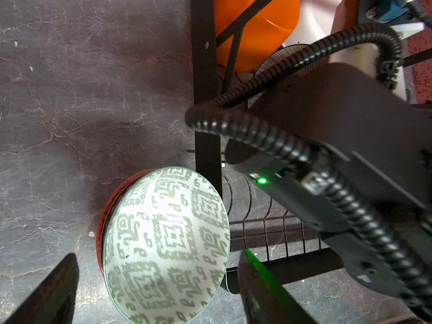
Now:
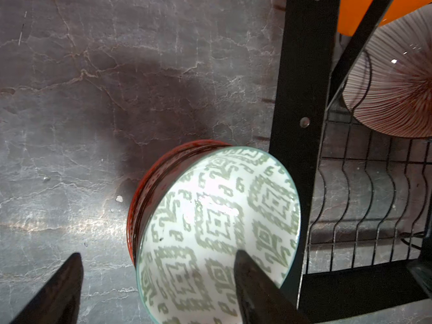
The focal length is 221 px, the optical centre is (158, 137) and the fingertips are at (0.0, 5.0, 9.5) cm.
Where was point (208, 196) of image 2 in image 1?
[162, 215]
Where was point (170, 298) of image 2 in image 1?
[138, 301]
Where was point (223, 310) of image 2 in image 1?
[184, 304]
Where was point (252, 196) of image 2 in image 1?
[194, 207]
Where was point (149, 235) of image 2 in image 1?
[116, 252]
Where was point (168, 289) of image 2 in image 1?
[136, 295]
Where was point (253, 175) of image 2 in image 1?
[189, 189]
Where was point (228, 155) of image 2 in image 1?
[164, 175]
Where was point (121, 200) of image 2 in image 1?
[93, 235]
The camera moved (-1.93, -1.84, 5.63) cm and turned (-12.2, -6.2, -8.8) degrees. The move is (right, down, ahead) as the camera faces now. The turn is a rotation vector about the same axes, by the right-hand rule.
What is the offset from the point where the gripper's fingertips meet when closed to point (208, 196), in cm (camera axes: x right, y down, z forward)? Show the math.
Same point in image 1: (162, 215)
Lens distortion: small
Without the rotation = (162, 215) rotated by (12.2, 6.2, 8.8) degrees = (177, 167)
Shift in x = 177 - 208 = -31 px
Pixels from centre = 177 - 158 = 19 px
Depth = (focal length · move right - pixels from centre · move ahead) / shift = (221 · (-1.93) - 19 · 5.63) / (-31) = (-426.53 - 106.97) / (-31) = -533.5 / (-31) = 17.2 cm
Right of the camera ≈ 3.9 cm
Down from the camera ≈ 4.3 cm
From the fingertips = (right, down, depth) - fingertips = (3.9, 4.3, 17.2) - (0.0, 5.0, 9.5) = (3.9, -0.7, 7.7) cm
Between the fingers? no
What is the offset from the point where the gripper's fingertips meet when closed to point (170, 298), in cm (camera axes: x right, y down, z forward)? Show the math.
Same point in image 1: (138, 301)
Lens distortion: small
Without the rotation = (138, 301) rotated by (12.2, 6.2, 8.8) degrees = (144, 234)
Shift in y = 234 - 298 = -64 px
Pixels from centre = 234 - 137 = 97 px
Depth = (focal length · move down - pixels from centre · move ahead) / shift = (221 · (-1.84) - 97 · 5.63) / (-64) = (-406.64 - 546.11) / (-64) = -952.75 / (-64) = 14.9 cm
Right of the camera ≈ 0.8 cm
Down from the camera ≈ 10.2 cm
From the fingertips = (right, down, depth) - fingertips = (0.8, 10.2, 14.9) - (0.0, 5.0, 9.5) = (0.8, 5.2, 5.4) cm
Between the fingers? no
